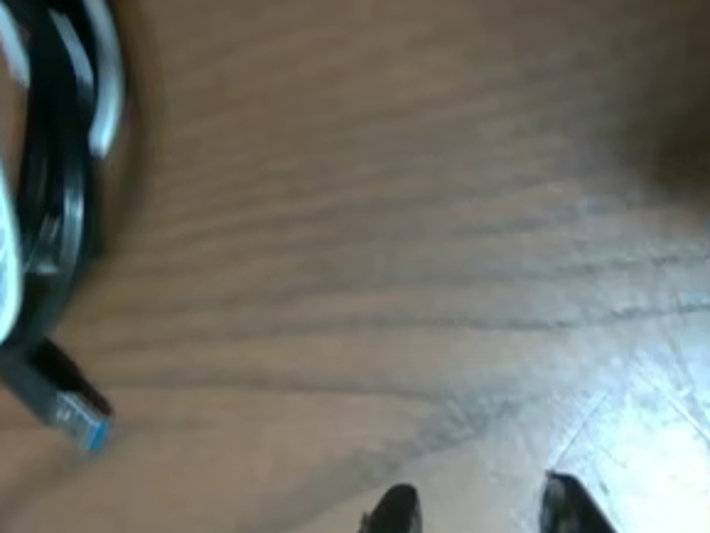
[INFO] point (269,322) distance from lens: 18 cm
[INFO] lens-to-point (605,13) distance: 13 cm
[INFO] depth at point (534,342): 15 cm
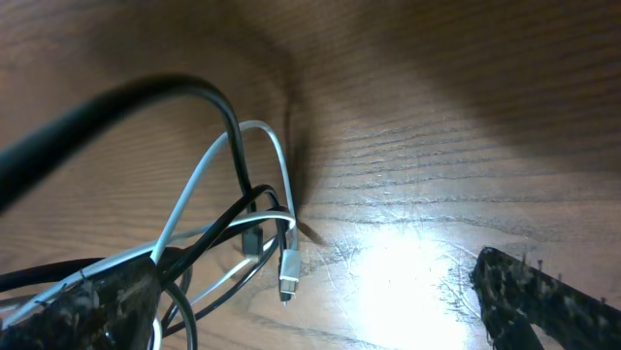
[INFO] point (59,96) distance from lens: 27 cm
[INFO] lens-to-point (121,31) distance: 22 cm
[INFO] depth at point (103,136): 25 cm
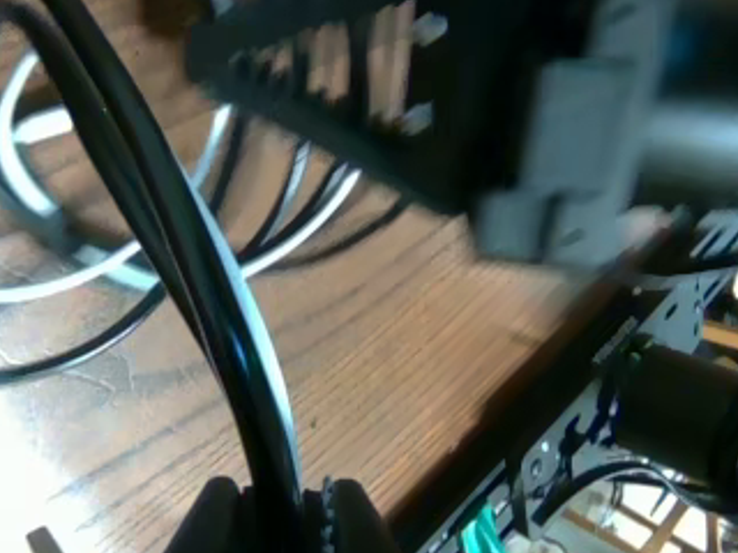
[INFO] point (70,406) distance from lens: 22 cm
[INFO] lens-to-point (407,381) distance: 34 cm
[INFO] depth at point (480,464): 38 cm
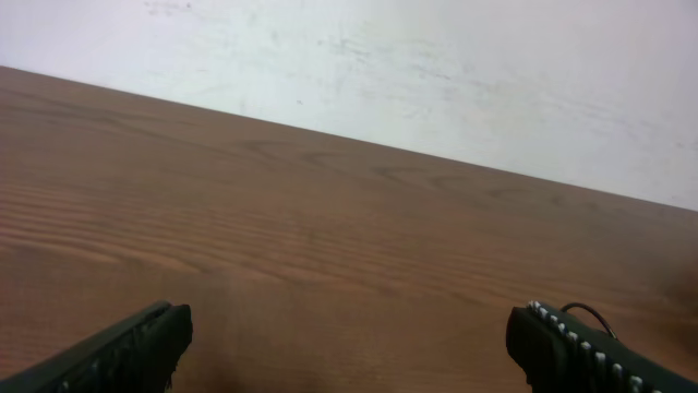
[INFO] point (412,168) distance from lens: 58 cm
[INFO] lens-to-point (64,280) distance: 26 cm
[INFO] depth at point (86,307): 25 cm
